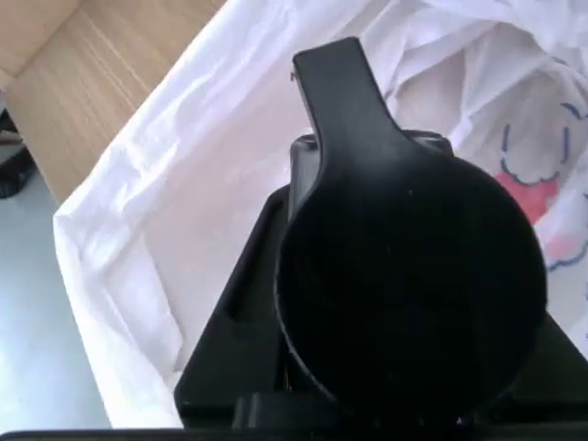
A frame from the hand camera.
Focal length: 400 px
**Question:** Roughly how much farther back than point column 218, row 156 is point column 31, row 246?
**Answer:** 48.0 inches

**Question:** In three-dimensional space, how far apart are point column 238, row 50 and the shopping bag @ column 165, row 232?
**Answer:** 4.6 inches

**Question:** Which is closer to where the photo was taken from, the shopping bag @ column 165, row 232 or point column 17, row 403?
**Answer:** the shopping bag @ column 165, row 232

